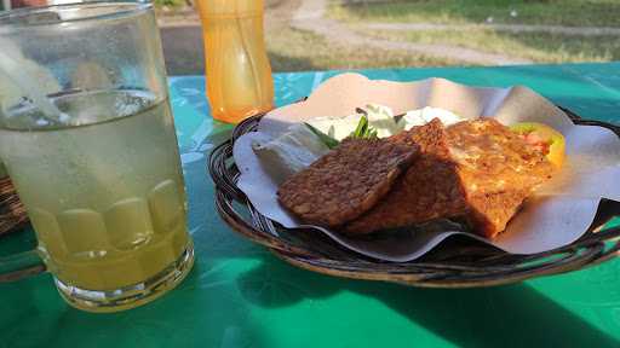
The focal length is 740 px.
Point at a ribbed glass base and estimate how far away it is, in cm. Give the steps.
Pixel: (128, 291)
Endpoints: (69, 303), (190, 268)
Apparent size = sqrt((190 - 69)**2 + (303 - 268)**2) = 126 px
Real size ~ 6.0 cm
Distance from the camera = focal length * real size / apparent size = 740 * 6.0 / 126 = 35.2 cm
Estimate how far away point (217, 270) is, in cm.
37.8
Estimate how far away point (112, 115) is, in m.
0.340
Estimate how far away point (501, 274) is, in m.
0.313
